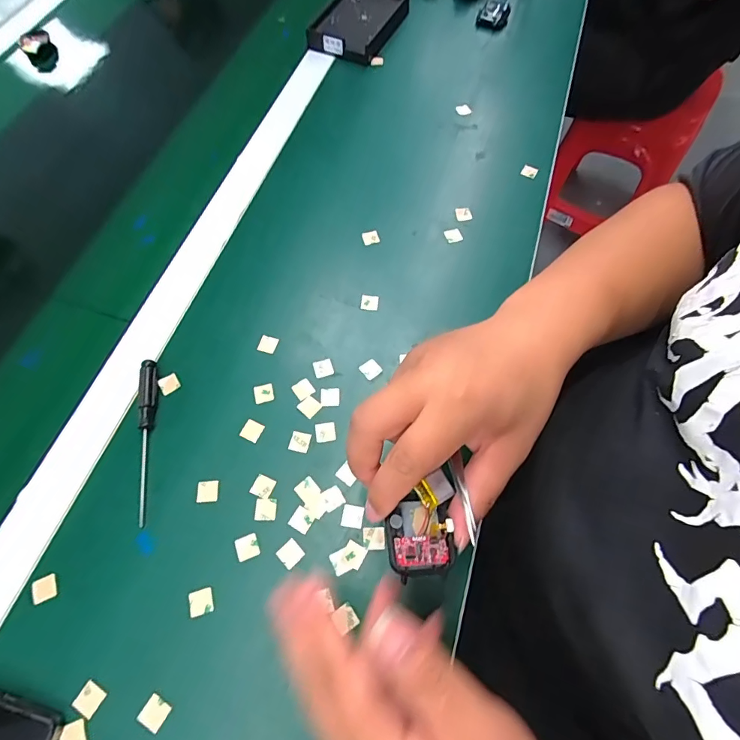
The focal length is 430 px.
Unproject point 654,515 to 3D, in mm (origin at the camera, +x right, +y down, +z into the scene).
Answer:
(167, 85, 250)

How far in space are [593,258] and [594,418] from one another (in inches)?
4.61

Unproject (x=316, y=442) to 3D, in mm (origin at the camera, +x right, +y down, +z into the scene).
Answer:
(-43, 58, 343)

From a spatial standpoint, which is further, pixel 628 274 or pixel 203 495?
pixel 203 495

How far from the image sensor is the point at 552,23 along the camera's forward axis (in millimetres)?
567

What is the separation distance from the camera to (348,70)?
54.9cm

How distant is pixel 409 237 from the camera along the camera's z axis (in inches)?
17.00

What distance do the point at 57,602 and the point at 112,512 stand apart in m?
0.064

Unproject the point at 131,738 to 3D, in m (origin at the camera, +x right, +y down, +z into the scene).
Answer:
(-0.148, 0.228, 0.264)

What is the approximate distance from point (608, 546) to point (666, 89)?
1.056 metres

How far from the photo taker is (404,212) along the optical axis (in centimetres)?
44.1

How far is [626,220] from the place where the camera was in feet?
1.072

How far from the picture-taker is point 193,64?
1.558 metres

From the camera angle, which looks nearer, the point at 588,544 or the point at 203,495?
the point at 588,544

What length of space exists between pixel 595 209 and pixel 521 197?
121.3 cm

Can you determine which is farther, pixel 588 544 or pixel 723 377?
pixel 588 544

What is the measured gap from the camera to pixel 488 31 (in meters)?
0.591

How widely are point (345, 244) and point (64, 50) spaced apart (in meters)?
1.875

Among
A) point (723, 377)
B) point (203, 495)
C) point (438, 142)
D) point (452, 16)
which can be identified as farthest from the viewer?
point (452, 16)

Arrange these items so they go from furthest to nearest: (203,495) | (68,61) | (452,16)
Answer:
(68,61)
(452,16)
(203,495)

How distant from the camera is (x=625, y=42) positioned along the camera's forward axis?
80.5cm

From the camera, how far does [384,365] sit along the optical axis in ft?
1.222

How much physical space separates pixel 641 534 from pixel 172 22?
1.816 metres
